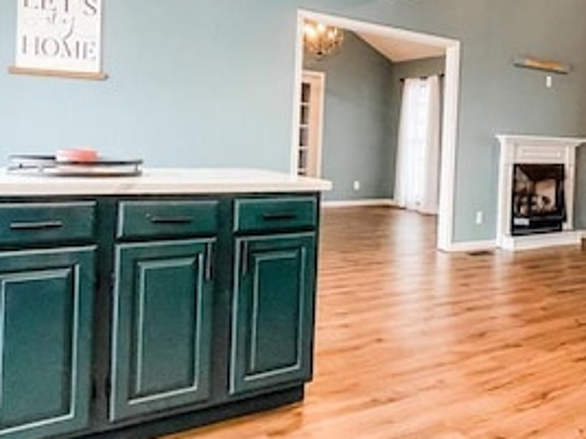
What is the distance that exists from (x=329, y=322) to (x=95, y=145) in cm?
196

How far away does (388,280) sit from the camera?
465 centimetres

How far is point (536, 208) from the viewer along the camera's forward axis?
622cm

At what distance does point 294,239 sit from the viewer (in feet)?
7.98

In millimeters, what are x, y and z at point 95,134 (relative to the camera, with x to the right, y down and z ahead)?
(-1249, -601, 4218)

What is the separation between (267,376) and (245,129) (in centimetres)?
258

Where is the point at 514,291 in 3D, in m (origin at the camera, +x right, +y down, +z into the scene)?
(1.71, 0.55, 4.32)

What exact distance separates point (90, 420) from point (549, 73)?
5797mm

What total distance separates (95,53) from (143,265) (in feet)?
7.91

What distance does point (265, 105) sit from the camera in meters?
4.70

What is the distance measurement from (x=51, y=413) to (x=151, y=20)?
9.44 feet

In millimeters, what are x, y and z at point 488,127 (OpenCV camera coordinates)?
(2111, -987, 5920)

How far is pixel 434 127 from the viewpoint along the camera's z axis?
28.7 feet

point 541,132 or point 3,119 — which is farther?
point 541,132

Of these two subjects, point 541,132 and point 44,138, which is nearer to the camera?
point 44,138

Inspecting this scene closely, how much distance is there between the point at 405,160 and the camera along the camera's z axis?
9.47 meters

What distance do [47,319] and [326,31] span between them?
699cm

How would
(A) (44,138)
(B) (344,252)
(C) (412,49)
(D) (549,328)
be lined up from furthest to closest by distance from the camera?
(C) (412,49) > (B) (344,252) > (A) (44,138) > (D) (549,328)

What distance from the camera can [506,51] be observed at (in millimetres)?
5853

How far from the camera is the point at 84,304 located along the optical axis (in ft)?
7.11

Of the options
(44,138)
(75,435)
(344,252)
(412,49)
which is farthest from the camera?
(412,49)

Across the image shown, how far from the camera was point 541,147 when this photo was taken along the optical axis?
6127mm
